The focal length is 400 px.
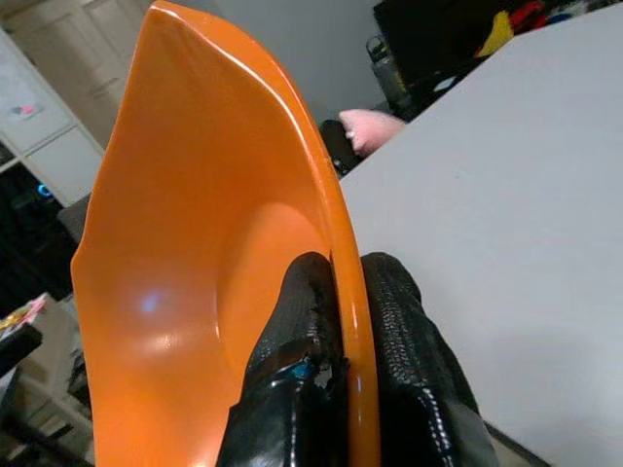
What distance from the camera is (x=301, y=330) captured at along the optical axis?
0.062 metres

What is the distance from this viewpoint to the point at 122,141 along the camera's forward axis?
153 mm

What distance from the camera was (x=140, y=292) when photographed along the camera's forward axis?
0.193m

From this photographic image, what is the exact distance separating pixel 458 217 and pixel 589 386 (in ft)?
0.714

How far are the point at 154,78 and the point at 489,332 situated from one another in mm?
263

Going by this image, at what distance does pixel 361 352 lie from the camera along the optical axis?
0.062 meters

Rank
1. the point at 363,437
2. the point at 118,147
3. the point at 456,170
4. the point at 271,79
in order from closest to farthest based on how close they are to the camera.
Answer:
the point at 363,437, the point at 271,79, the point at 118,147, the point at 456,170

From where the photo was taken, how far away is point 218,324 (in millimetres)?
181

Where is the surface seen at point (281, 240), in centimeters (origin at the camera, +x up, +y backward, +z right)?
(-0.4, -13.6, -1.1)

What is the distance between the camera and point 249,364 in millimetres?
65

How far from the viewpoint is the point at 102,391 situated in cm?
18.7

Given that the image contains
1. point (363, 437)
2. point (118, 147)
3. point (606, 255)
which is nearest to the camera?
point (363, 437)

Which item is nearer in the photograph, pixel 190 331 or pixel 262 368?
pixel 262 368

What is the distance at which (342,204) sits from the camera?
0.236 feet

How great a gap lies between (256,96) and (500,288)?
10.87 inches

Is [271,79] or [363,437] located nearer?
[363,437]

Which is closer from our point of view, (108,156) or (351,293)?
(351,293)

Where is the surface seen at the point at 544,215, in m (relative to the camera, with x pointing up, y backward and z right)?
(0.012, -0.344, 0.202)

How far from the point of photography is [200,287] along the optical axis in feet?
0.601

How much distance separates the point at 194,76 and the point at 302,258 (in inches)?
2.74

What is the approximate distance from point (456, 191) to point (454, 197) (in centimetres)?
1.3

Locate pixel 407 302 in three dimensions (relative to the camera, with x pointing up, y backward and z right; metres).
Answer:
(-0.013, -0.070, 0.017)

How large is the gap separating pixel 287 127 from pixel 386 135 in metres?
0.910
